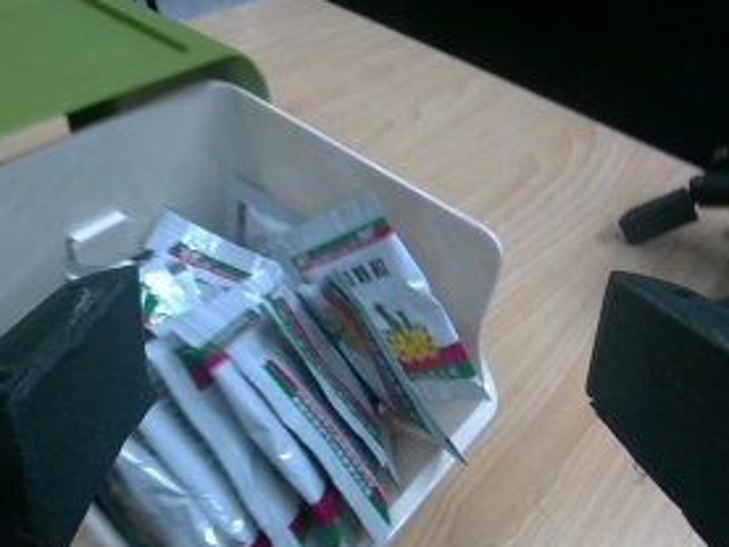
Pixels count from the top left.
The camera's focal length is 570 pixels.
[INFO] further back: pixel (488,6) or pixel (325,206): pixel (488,6)
[INFO] camera-to-pixel (619,408) distance: 9.4 centimeters
[INFO] farther object (the white box seen at (440,237) | pixel (188,180)): pixel (188,180)
